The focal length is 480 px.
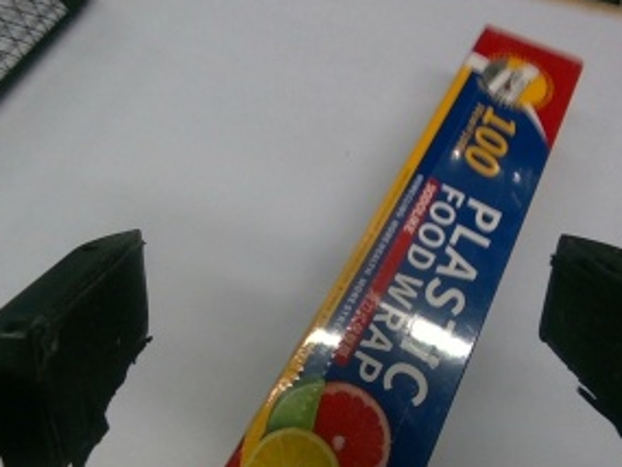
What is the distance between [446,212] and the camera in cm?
18.9

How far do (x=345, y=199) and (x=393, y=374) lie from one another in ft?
0.38

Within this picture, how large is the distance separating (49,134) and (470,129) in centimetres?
22.4

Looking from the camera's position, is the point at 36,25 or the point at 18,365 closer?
the point at 18,365

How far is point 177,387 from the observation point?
200 millimetres

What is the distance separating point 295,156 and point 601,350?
0.20 m

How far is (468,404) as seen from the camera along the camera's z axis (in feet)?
0.67

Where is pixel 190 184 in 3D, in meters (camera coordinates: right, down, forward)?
(-0.064, -0.026, 0.251)

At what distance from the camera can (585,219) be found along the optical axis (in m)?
0.26

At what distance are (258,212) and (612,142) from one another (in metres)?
0.21

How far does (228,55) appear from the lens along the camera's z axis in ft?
0.99

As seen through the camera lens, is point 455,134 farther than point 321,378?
Yes

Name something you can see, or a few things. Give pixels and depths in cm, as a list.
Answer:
- box (444, 291): 17.3 cm

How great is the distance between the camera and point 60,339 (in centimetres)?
6.3

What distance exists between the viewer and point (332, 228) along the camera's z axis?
0.24 meters

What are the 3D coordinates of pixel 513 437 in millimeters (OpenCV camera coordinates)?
(85, 86, 200)

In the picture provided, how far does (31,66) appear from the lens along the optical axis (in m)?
0.29

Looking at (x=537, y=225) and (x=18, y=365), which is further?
(x=537, y=225)
